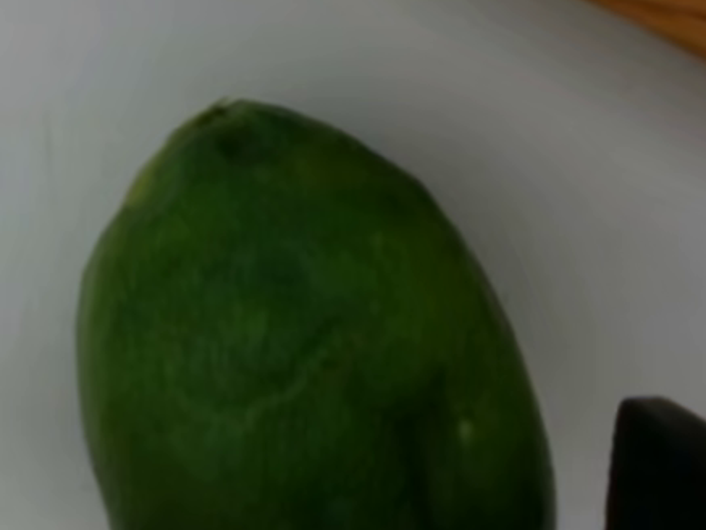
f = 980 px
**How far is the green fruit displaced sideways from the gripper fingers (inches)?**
0.4 inches right

